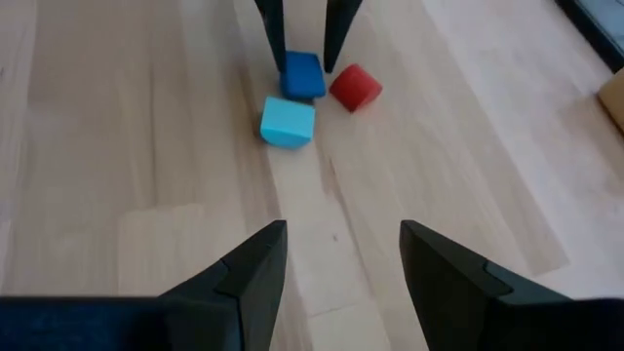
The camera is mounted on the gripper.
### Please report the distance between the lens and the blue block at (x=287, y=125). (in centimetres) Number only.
21.9

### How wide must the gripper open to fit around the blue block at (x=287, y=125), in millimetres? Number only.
36

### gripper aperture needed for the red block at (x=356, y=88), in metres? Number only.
0.032

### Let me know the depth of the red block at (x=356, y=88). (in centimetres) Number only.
26.0

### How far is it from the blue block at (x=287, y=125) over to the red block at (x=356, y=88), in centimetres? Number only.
7.6

